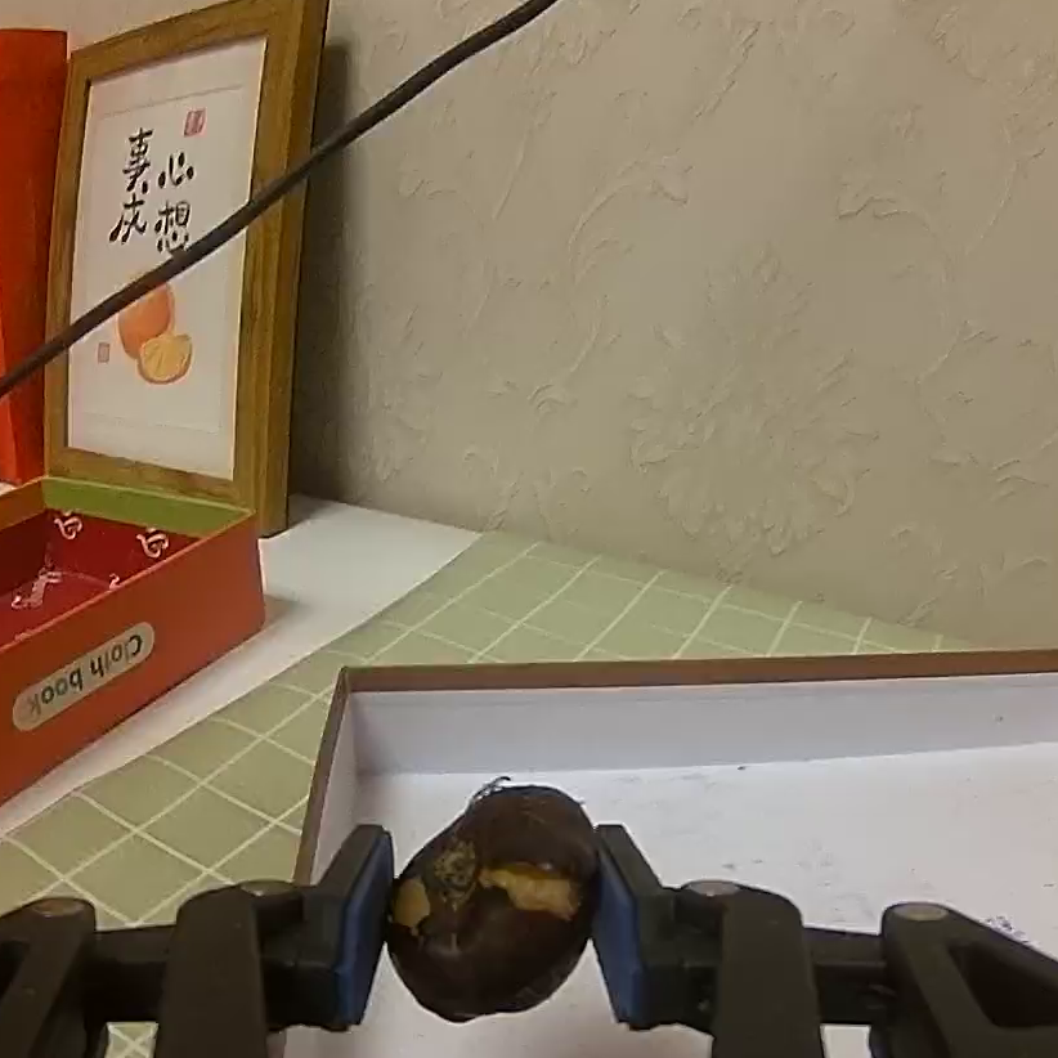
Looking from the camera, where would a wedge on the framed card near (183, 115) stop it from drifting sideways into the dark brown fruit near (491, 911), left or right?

right

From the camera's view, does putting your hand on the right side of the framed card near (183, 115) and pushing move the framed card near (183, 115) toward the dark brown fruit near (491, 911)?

no

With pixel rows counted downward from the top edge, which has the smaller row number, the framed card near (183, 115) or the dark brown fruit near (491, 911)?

the framed card

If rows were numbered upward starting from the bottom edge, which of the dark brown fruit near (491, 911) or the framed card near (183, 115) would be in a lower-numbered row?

the dark brown fruit

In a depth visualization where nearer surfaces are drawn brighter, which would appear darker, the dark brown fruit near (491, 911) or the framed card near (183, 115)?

the framed card

